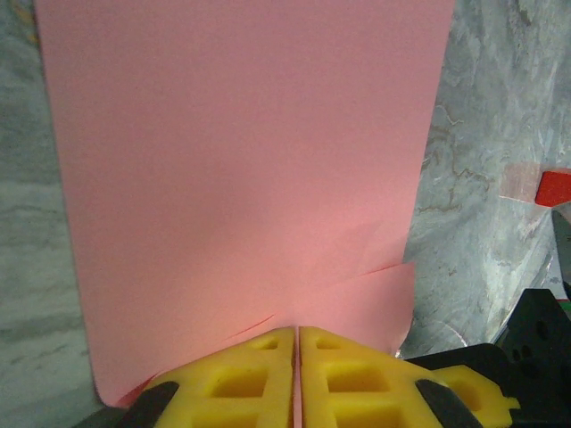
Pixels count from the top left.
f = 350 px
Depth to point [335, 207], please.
The camera is 92 millimetres from point [335, 207].
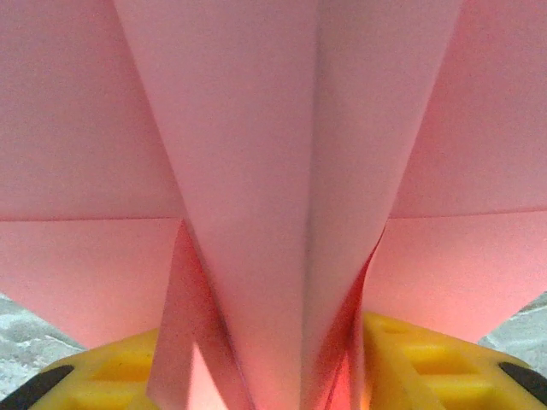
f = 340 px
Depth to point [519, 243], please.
The camera is 78 millimetres from point [519, 243].
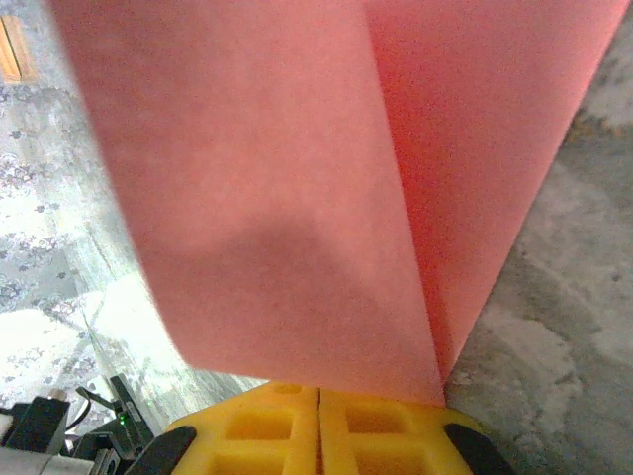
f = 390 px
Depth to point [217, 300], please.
The camera is 64 millimetres from point [217, 300].
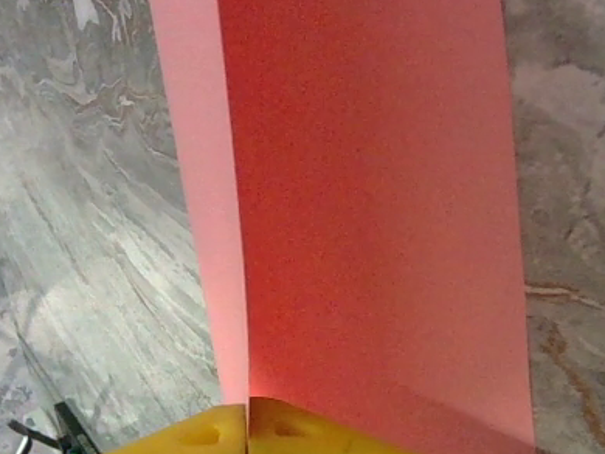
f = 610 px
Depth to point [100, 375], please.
The camera is 364 millimetres from point [100, 375].
